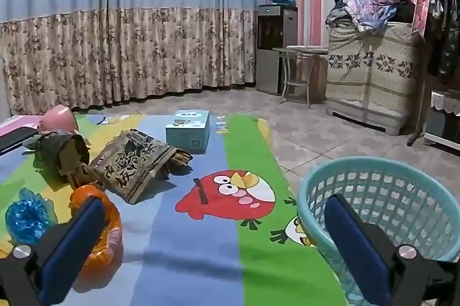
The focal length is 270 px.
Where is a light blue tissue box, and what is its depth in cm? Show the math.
Pixel: (190, 131)
Edges: (165, 131), (209, 131)
Size in pixels = 209 - 165 = 44 px
True size ≈ 7.8 cm
Depth = focal length × true size / size in pixels = 270 × 7.8 / 44 = 47.9 cm
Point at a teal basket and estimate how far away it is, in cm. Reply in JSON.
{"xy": [389, 194], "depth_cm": 37.2}
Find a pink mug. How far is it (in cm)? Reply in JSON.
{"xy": [60, 118], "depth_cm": 48.6}
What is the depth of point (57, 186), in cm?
34.8
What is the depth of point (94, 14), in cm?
215.9
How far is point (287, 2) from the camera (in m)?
2.75
